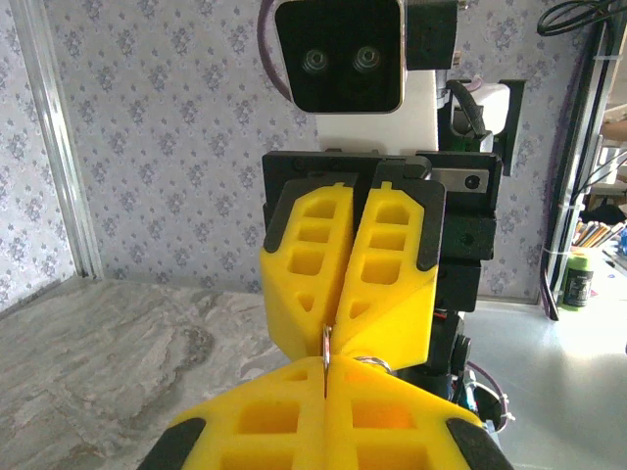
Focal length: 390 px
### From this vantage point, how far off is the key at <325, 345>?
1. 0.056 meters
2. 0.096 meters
2.

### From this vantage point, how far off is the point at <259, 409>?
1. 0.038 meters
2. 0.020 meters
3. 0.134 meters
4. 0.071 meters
4.

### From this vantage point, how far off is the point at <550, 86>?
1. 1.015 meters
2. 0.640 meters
2.

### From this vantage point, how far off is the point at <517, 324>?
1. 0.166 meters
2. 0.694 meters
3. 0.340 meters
2.

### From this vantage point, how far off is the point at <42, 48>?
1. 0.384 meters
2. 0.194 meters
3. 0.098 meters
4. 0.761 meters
4.

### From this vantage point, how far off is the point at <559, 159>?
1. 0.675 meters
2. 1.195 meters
1.

